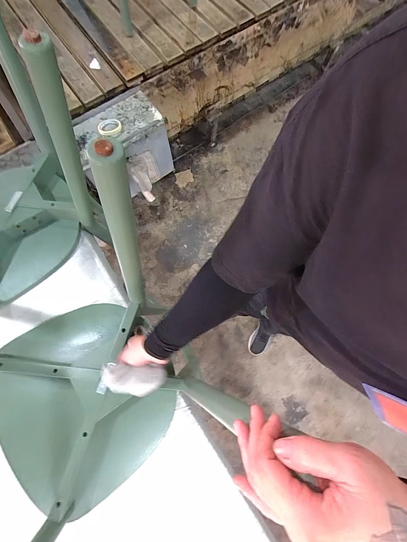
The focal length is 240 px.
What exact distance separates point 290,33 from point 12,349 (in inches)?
75.93

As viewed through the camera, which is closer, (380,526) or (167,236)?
(380,526)

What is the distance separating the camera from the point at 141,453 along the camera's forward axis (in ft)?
1.80

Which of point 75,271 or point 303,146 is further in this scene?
point 75,271

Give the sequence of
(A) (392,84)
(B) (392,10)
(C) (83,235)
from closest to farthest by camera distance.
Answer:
1. (A) (392,84)
2. (C) (83,235)
3. (B) (392,10)

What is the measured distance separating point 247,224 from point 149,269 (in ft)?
3.86

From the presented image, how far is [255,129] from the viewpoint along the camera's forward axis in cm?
164.3

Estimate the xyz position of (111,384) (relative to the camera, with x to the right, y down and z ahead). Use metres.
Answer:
(-0.182, 0.225, 0.465)

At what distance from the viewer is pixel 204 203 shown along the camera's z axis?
151.4 cm

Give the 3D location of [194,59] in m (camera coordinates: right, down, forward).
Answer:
(-0.043, -0.989, 1.097)

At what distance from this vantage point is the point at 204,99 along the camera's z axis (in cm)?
129.6

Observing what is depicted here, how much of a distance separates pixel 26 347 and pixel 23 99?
0.60 meters

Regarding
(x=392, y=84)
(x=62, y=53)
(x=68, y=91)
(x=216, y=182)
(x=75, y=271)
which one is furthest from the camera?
(x=216, y=182)

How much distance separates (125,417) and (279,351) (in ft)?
3.11

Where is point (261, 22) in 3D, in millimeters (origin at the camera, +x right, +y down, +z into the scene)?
(288, -1233, 1167)

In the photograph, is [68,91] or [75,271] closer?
[75,271]

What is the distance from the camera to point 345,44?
167.5 centimetres

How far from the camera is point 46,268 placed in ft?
2.26

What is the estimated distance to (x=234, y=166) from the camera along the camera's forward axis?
1.58 meters

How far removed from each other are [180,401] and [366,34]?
267.8cm

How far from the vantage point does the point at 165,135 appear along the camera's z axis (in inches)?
43.04

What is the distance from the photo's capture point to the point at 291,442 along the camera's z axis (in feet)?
0.61

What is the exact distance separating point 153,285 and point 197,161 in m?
0.90
